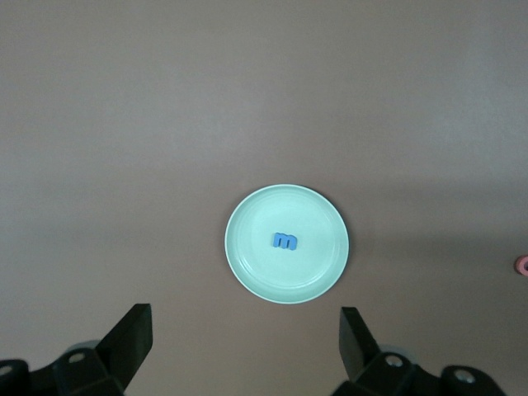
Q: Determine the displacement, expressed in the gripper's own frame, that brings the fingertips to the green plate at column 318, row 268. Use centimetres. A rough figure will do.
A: 10 right / 8 down / 36 forward
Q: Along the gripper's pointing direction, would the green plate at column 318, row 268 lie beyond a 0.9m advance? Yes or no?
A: No
